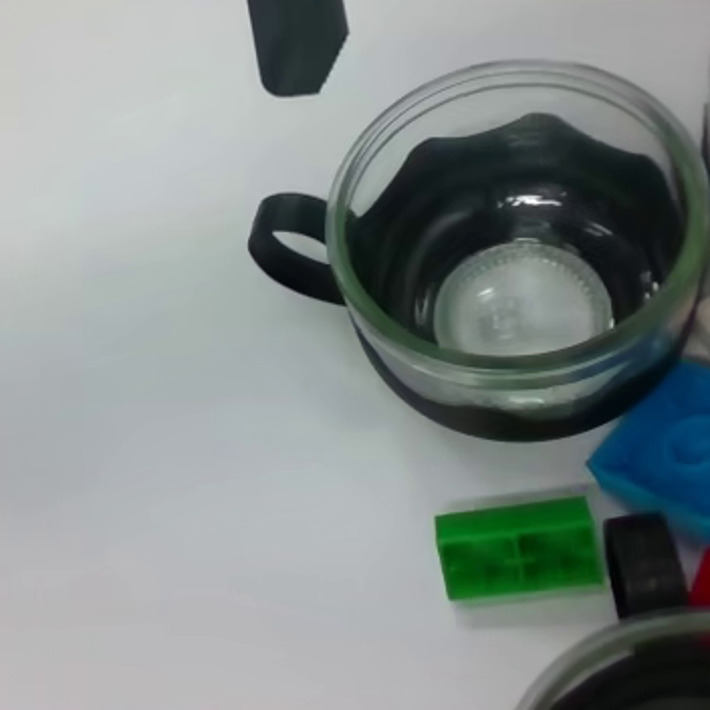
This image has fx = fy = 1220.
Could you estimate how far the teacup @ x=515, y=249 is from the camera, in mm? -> 300
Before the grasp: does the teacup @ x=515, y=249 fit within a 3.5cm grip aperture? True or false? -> False
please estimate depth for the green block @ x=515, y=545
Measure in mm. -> 255
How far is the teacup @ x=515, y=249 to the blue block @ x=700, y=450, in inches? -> 2.7
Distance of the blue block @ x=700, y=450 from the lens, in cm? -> 25.6
